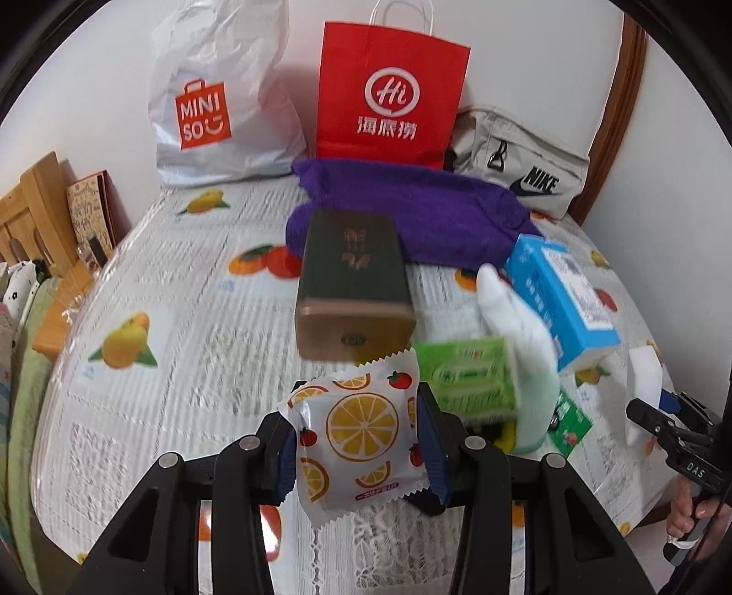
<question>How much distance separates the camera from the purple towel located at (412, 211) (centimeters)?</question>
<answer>It's 37.0 cm away.</answer>
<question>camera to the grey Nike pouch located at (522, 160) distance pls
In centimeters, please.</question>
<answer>That's 40.0 cm.</answer>
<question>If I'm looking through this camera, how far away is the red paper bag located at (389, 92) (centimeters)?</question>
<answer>Somewhere near 32.8 cm.</answer>
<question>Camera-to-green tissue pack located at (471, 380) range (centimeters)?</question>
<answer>Around 15.7 cm.</answer>
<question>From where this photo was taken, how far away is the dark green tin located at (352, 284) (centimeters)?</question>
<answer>Close to 18.7 cm.</answer>
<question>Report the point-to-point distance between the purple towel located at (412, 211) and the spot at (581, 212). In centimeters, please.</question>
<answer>My estimate is 63.5 cm.</answer>
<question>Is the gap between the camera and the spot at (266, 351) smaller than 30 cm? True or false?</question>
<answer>True</answer>
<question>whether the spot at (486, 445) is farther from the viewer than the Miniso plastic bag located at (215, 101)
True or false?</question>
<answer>False</answer>
